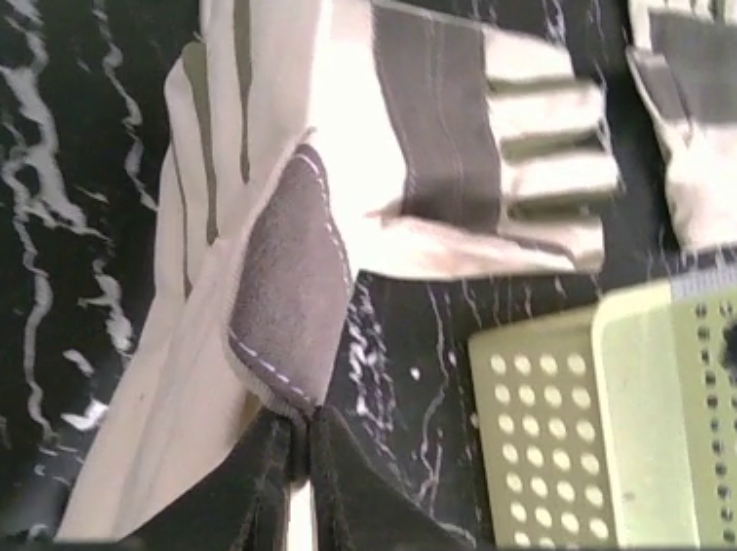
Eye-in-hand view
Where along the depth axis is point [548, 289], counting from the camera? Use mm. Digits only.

448

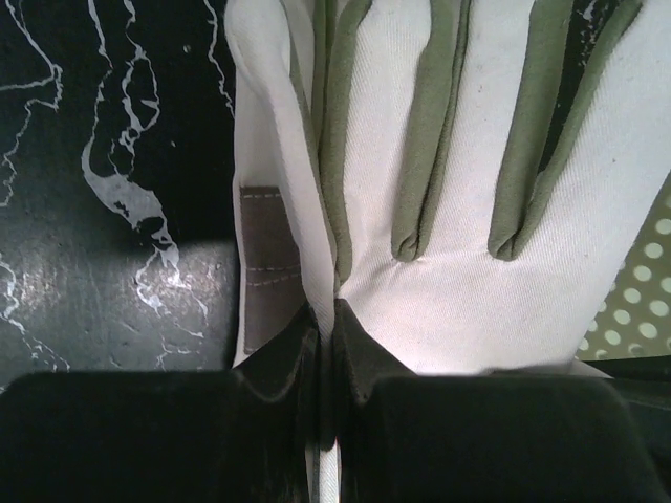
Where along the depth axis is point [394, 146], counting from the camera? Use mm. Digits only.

128

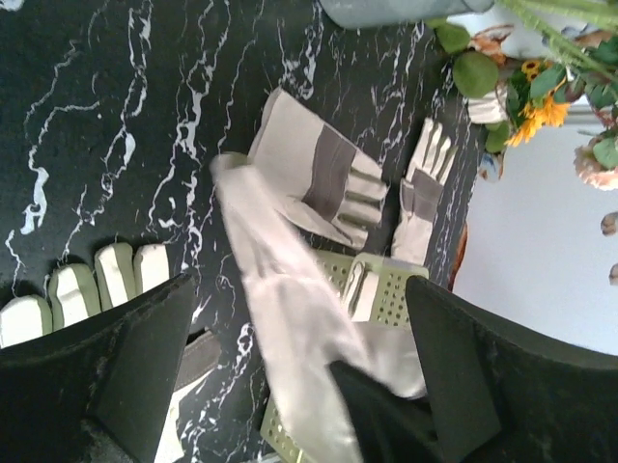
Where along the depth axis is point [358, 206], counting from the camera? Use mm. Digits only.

552

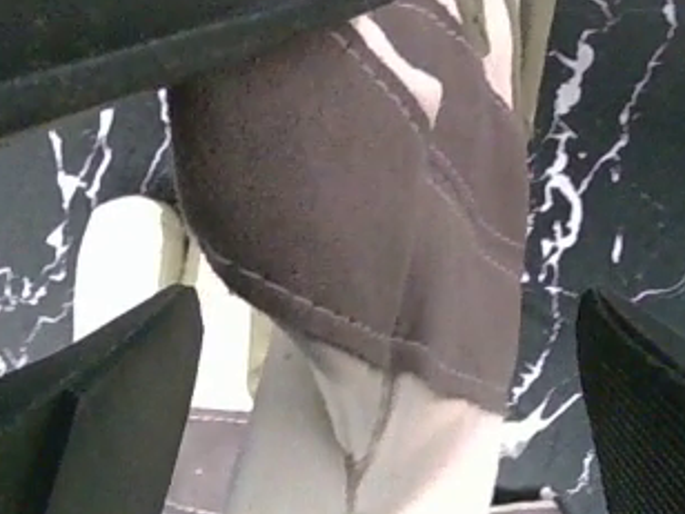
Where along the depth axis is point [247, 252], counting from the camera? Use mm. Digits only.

113

